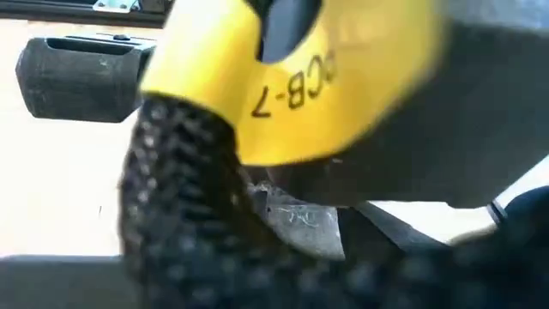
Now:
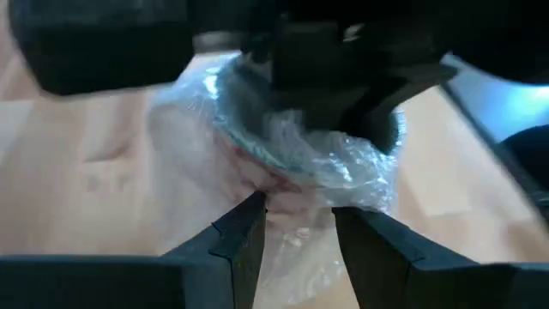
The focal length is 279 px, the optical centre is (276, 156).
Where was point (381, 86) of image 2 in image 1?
moved
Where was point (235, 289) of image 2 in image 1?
on the gripper
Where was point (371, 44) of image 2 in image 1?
moved
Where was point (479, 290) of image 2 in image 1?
on the gripper
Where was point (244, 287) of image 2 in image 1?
on the gripper
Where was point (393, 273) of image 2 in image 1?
on the gripper
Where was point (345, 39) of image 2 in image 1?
moved
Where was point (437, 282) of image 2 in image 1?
on the gripper
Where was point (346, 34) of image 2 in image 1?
moved
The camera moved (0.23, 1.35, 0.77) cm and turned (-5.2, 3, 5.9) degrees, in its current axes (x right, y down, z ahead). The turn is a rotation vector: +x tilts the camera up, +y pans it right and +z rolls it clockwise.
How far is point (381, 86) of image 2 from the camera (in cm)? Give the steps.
Same point in image 1: it moved, so can't triangulate
Depth by eye ~ 8.5 cm
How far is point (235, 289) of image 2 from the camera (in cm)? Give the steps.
Same point in image 1: it moves with the camera, so can't triangulate
Depth by eye ~ 5.9 cm
